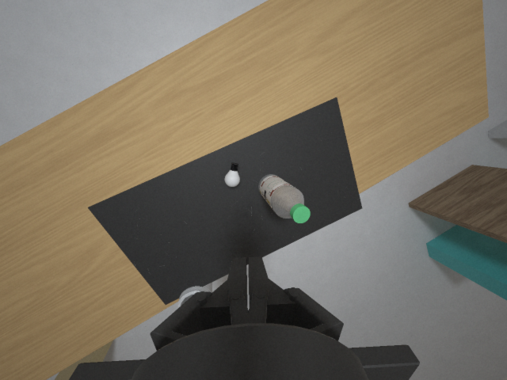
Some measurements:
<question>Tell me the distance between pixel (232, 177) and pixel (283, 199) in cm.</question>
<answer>14.0 centimetres.</answer>
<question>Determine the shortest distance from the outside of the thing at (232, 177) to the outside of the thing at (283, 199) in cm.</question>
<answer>5.2 centimetres.</answer>
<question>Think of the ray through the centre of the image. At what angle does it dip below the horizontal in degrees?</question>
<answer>71°.</answer>
